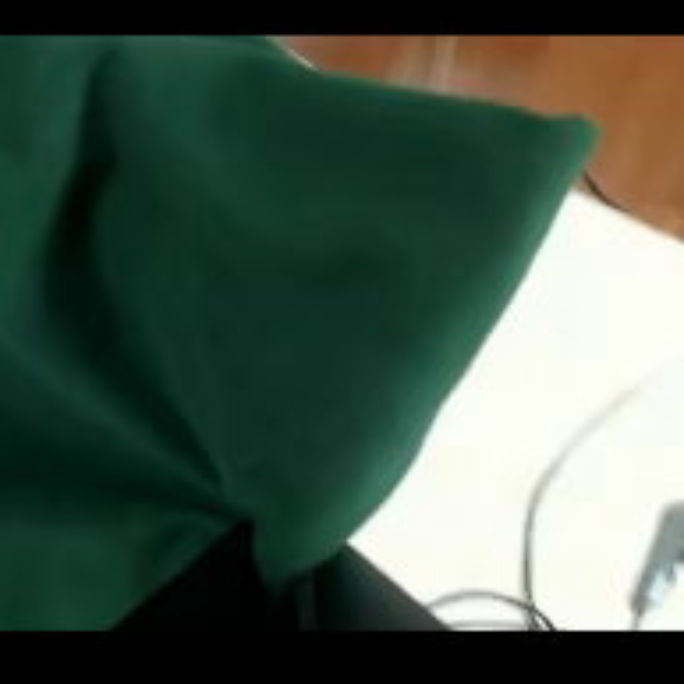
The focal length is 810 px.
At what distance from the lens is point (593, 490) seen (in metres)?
0.640

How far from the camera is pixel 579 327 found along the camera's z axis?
59.7 centimetres

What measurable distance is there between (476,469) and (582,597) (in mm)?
170

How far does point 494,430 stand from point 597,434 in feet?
0.339

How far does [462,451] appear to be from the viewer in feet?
1.855

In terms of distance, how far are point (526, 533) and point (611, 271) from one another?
0.201 meters

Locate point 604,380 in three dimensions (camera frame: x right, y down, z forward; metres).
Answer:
(0.194, 0.030, 0.624)

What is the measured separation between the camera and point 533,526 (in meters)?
0.614

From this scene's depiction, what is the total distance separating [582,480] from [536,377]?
10.4 cm

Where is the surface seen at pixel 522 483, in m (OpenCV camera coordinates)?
(0.131, 0.104, 0.602)

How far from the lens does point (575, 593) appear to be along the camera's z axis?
652mm

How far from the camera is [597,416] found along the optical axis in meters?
0.628

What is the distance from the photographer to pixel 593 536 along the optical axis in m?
0.651

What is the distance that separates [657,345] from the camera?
647mm

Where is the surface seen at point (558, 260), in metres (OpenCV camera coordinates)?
(0.145, -0.055, 0.566)

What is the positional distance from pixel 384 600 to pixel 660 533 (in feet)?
2.046

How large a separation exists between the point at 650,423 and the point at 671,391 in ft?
0.101

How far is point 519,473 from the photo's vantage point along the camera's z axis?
598 mm
